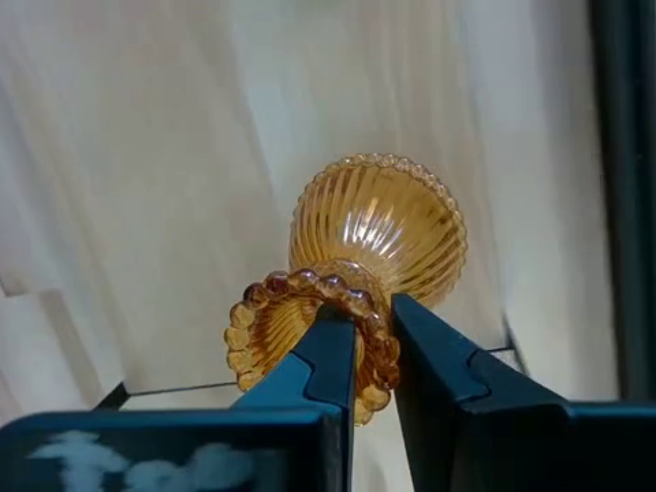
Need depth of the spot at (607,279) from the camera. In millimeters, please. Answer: 223 mm from the camera.
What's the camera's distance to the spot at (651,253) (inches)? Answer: I'd estimate 8.0 in.
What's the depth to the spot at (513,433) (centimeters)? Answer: I'd say 4.6 cm.
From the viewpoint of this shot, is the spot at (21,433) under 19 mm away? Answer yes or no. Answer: No.
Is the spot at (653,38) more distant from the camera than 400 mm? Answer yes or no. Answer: No.
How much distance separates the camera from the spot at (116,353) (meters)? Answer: Approximately 0.234 m.
